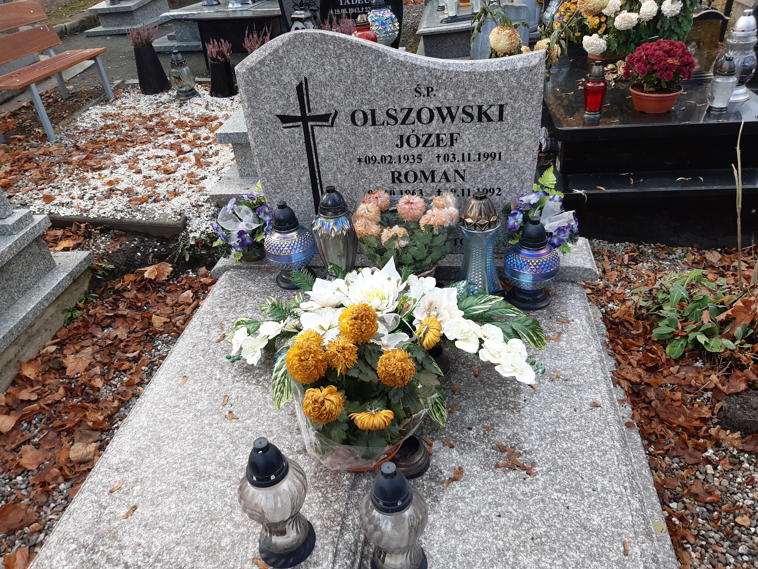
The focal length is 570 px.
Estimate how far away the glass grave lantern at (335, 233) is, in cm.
167.7
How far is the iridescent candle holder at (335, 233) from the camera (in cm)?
167.7
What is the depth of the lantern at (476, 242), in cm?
170.4
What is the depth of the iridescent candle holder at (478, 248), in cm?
170.4
